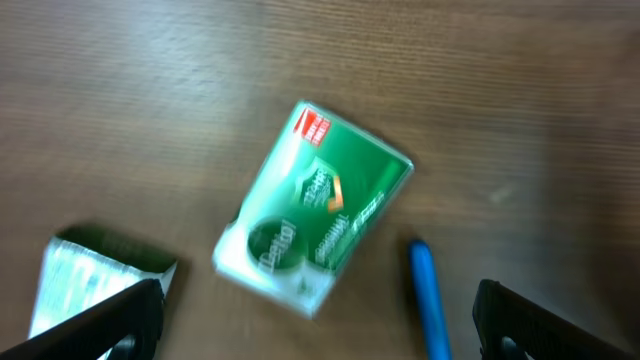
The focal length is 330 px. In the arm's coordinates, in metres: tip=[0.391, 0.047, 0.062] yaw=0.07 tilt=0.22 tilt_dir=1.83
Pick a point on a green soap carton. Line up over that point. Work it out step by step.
Green soap carton: pixel (334, 174)
Going straight down, the gripper lands at: (322, 231)
Gap right in the image ≈ 0.004 m
Gap up in the image ≈ 0.026 m
Image right, in the arm's axes = (cos(yaw), sin(yaw)) = (cos(0.07), sin(0.07)) = (0.998, 0.070)
Image up, in the arm's axes = (-sin(yaw), cos(yaw)) = (-0.070, 0.998)
Move = gap right * image right + gap up * image up = 0.004 * (0.998, 0.070) + 0.026 * (-0.070, 0.998) = (0.002, 0.026) m
Goal = tip + move = (0.391, 0.047) + (0.002, 0.026) = (0.393, 0.073) m
Length of the move = sqrt(0.002^2 + 0.026^2) = 0.026 m
Lined up before the move (within 0.02 m)? 0.026 >= 0.02, so no
